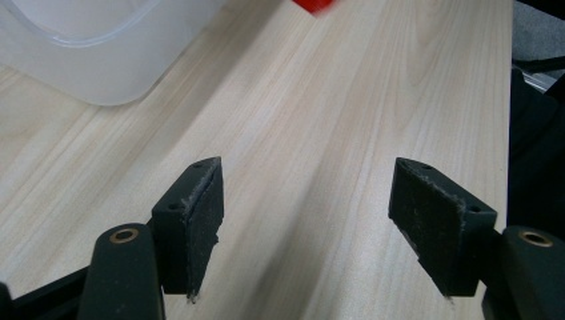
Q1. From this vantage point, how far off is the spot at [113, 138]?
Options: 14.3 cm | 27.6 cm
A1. 14.3 cm

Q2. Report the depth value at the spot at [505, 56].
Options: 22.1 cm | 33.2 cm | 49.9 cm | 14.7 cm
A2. 22.1 cm

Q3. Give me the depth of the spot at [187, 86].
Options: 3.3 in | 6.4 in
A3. 6.4 in

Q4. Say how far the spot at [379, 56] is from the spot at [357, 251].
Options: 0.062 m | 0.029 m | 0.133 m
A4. 0.133 m

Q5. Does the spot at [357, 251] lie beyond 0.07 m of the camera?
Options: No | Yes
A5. Yes

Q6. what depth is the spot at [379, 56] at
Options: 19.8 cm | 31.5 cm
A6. 19.8 cm

